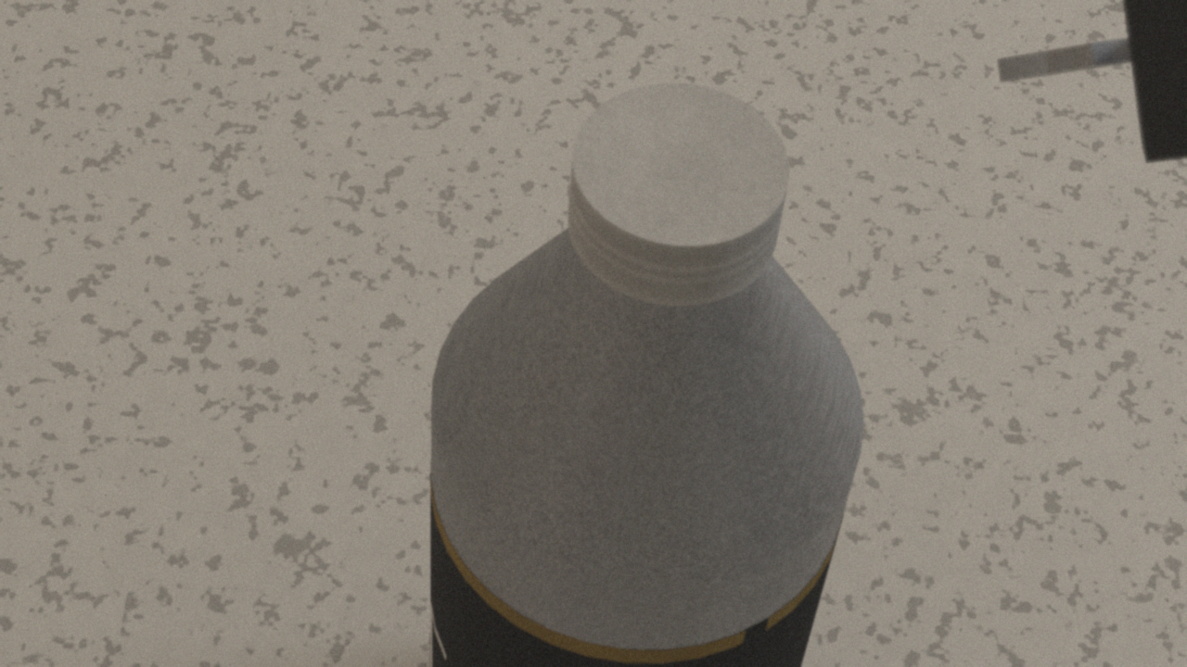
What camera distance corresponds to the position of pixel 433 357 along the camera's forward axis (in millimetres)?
511

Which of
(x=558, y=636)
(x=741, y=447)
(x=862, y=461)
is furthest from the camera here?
(x=862, y=461)

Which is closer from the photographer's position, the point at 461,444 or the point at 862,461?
the point at 461,444

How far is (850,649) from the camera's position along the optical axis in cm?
47.0

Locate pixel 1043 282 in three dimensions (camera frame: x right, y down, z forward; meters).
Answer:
(0.110, -0.013, 0.536)

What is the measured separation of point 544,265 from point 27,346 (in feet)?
0.72

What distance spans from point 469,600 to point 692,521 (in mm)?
50

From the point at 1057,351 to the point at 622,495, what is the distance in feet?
0.75

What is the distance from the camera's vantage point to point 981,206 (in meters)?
0.55

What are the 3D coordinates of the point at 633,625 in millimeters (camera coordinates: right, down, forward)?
(6, 45, 335)

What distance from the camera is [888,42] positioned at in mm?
583

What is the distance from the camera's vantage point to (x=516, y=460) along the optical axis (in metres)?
0.33

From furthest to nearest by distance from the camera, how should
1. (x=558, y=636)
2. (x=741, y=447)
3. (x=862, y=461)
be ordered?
(x=862, y=461) > (x=558, y=636) > (x=741, y=447)

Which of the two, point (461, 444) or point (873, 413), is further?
point (873, 413)

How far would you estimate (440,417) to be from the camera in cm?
34.0

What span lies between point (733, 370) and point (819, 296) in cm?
21.7

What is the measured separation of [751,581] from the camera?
331mm

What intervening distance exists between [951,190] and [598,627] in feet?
0.81

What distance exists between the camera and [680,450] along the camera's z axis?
1.041ft

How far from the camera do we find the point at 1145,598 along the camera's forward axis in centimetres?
48.3

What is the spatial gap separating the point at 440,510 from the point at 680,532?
47 mm

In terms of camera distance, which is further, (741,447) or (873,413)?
(873,413)

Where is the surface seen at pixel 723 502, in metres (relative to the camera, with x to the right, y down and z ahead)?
(0.019, 0.025, 0.322)
